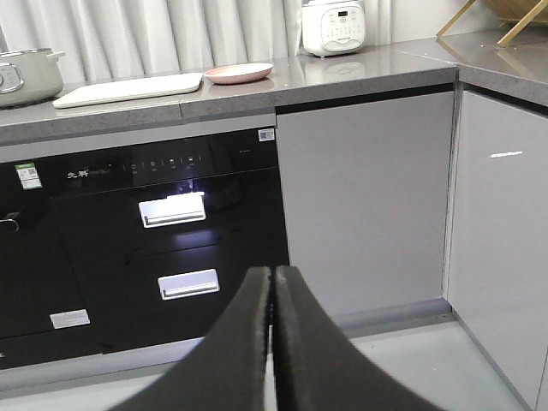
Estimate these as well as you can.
| true distance the spot at column 404, row 186 to the spot at column 11, row 77 (feet) | 3.6 |
| estimated depth of the spot at column 345, row 27 (feet) | 4.6 |
| lens-to-spot at column 488, row 215 distance (feet) | 3.4 |
| measured depth of the spot at column 387, row 354 (feet) | 4.3 |
| estimated depth of the spot at column 404, row 186 (feet) | 3.9 |
| the spot at column 20, row 393 depth (from camera) (feet) | 4.4 |
